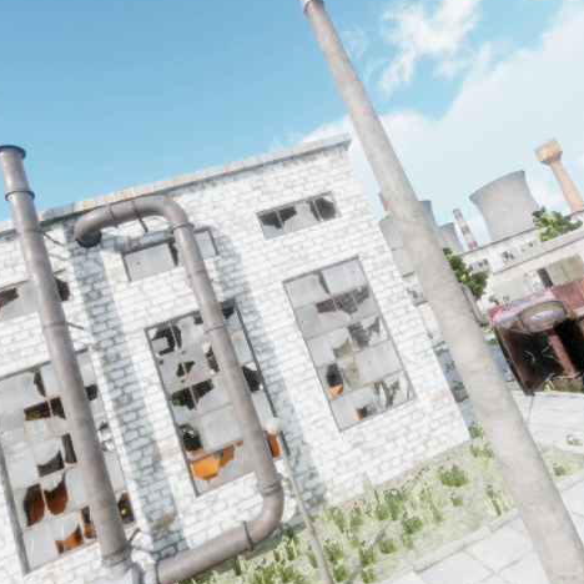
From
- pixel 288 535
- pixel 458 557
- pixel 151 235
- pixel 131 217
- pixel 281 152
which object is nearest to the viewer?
pixel 458 557

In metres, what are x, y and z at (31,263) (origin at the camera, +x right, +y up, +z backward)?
(-7.06, 0.79, -11.06)

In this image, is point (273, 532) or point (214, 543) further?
point (273, 532)

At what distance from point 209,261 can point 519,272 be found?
29.8m

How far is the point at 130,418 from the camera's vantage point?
11732 mm

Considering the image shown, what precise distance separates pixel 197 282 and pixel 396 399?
1049cm

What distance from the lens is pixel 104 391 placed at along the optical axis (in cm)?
1179

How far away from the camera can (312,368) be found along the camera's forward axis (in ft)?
41.7

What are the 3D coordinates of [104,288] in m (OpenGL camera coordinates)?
(-5.73, 0.12, -12.40)

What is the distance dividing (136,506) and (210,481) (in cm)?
323

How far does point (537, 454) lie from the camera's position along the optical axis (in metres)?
4.04

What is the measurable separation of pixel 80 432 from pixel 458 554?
29.5ft

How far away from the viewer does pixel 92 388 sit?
91.4 feet

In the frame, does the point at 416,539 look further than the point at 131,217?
No

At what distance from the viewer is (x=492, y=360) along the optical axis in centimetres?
422

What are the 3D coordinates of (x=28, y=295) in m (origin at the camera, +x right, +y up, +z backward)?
(-11.54, -0.10, -17.86)

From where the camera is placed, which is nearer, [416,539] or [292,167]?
[416,539]

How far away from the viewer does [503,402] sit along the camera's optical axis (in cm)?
411

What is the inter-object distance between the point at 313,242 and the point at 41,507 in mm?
21935

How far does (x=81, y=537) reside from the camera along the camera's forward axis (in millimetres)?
14415

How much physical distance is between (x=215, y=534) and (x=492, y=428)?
32.5 feet

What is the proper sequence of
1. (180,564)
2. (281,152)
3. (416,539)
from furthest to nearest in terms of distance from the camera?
(281,152) → (180,564) → (416,539)

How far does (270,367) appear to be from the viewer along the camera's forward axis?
12.6 m
